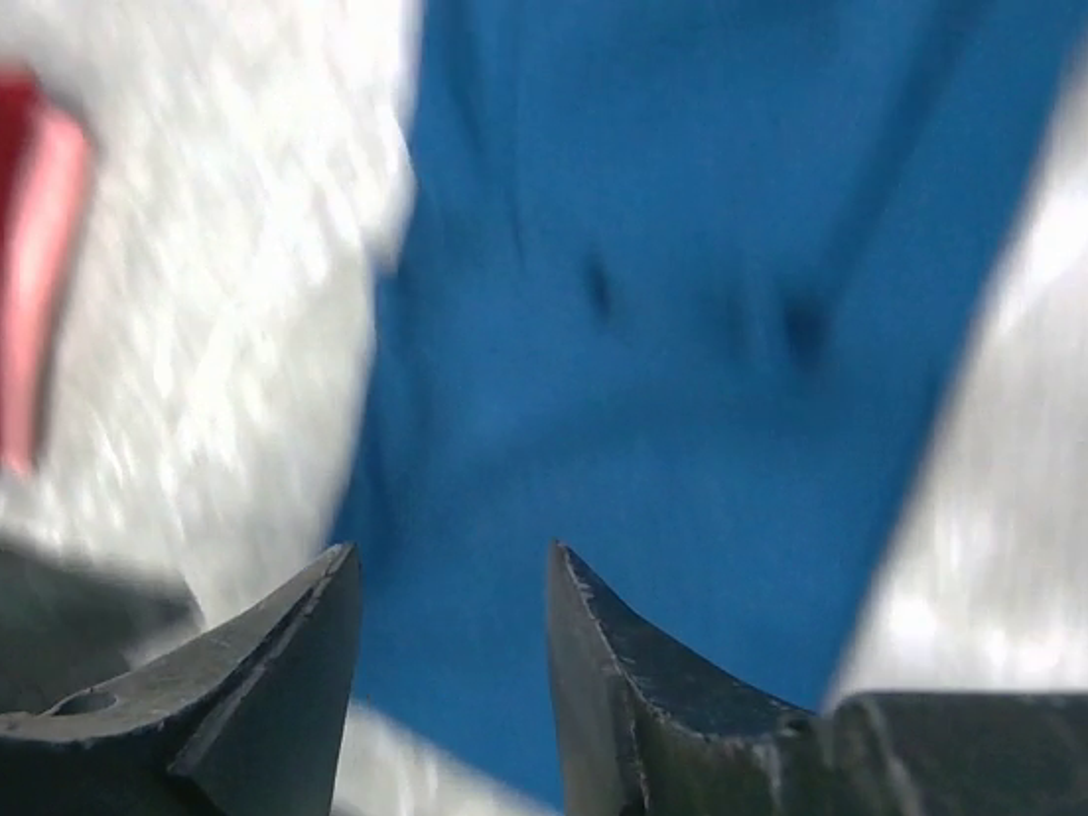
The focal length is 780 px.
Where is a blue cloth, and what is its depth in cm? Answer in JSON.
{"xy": [708, 227], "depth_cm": 27.0}
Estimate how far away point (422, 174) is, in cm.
33.8
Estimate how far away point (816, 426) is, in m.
0.26
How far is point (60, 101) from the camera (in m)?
0.49
